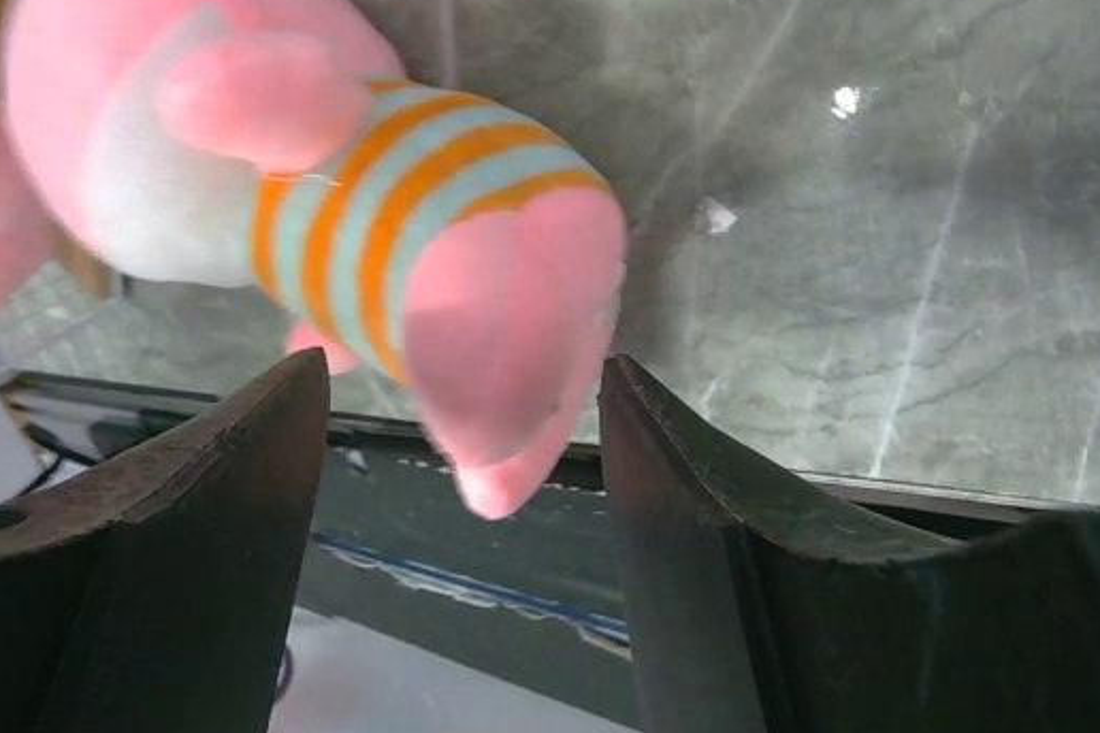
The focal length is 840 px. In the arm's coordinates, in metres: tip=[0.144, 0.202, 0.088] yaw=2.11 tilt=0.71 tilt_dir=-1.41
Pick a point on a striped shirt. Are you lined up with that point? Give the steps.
Striped shirt: pixel (342, 231)
Spot straight below the gripper: (466, 368)
Error right in the image ≈ -0.040 m
Error up in the image ≈ 0.009 m
Image right, in the arm's axes = (cos(yaw), sin(yaw)) = (cos(2.11), sin(2.11)) = (-0.513, 0.858)
Image up, in the arm's axes = (-sin(yaw), cos(yaw)) = (-0.858, -0.513)
Move = error right × image right + error up × image up = -0.040 × (-0.513, 0.858) + 0.009 × (-0.858, -0.513) = (0.013, -0.039) m
New position = tip + move = (0.144, 0.202) + (0.013, -0.039) = (0.157, 0.163) m
Length of the move = √(0.013² + (-0.039)²) = 0.041 m
Lined up (within 0.02 m)? 0.041 ≥ 0.02, so no
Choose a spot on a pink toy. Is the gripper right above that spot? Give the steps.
Pink toy: pixel (220, 126)
Spot straight below the gripper: (466, 368)
Error right in the image ≈ -0.058 m
Error up in the image ≈ 0.032 m
Image right, in the arm's axes = (cos(yaw), sin(yaw)) = (cos(2.11), sin(2.11)) = (-0.513, 0.858)
Image up, in the arm's axes = (-sin(yaw), cos(yaw)) = (-0.858, -0.513)
Move = error right × image right + error up × image up = -0.058 × (-0.513, 0.858) + 0.032 × (-0.858, -0.513) = (0.002, -0.066) m
New position = tip + move = (0.144, 0.202) + (0.002, -0.066) = (0.146, 0.136) m
Length of the move = √(0.002² + (-0.066)²) = 0.066 m
Lined up (within 0.02 m)? 0.066 ≥ 0.02, so no
